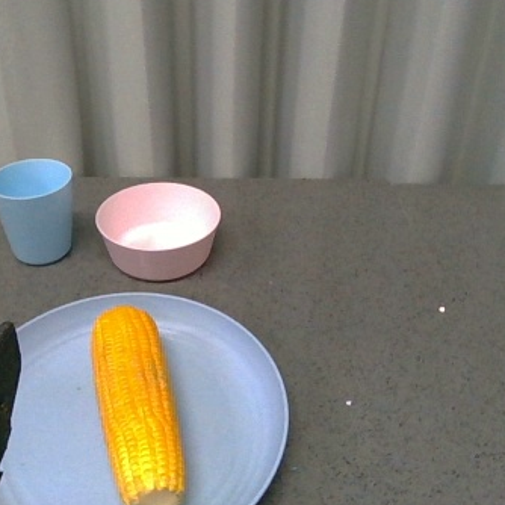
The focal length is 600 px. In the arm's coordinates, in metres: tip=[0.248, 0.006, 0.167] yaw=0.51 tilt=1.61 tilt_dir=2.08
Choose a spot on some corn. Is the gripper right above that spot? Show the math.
Corn: at (135, 407)
Going straight down, the gripper lands: below the image
Error right in the image ≈ -0.055 m
Error up in the image ≈ 0.196 m
Image right, in the arm's axes = (cos(yaw), sin(yaw)) = (cos(0.51), sin(0.51)) = (0.873, 0.488)
Image up, in the arm's axes = (-sin(yaw), cos(yaw)) = (-0.488, 0.873)
Move = error right · image right + error up · image up = -0.055 · (0.873, 0.488) + 0.196 · (-0.488, 0.873) = (-0.144, 0.144) m
New position = tip + move = (0.248, 0.006) + (-0.144, 0.144) = (0.104, 0.150) m
Distance to move = √((-0.144)² + 0.144²) = 0.204 m
Lined up (within 0.02 m)? 0.204 ≥ 0.02, so no
